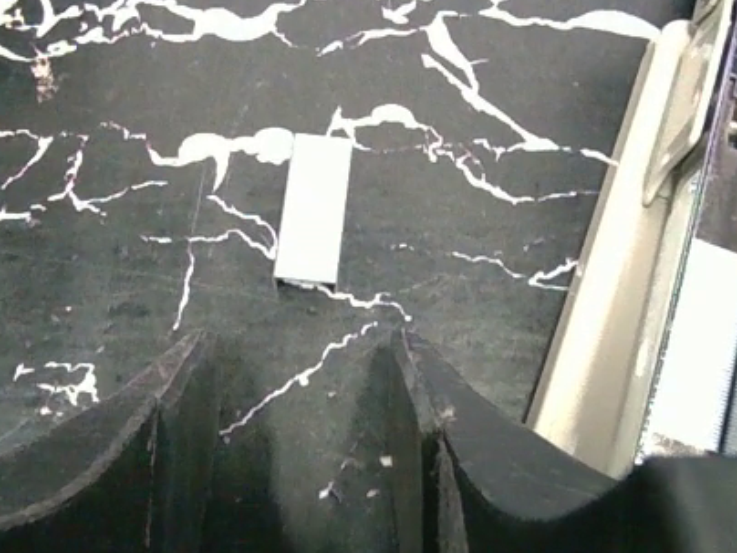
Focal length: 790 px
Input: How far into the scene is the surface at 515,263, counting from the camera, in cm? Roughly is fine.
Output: 16
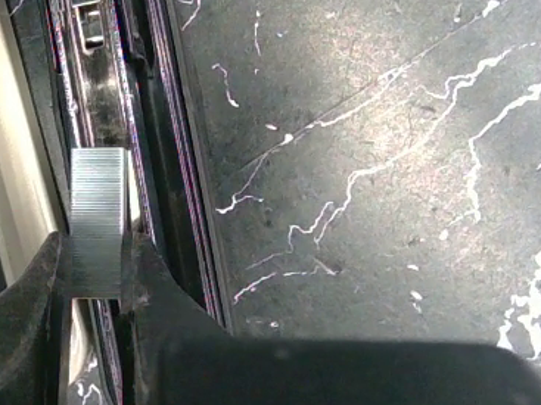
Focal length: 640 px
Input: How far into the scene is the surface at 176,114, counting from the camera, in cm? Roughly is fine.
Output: 17
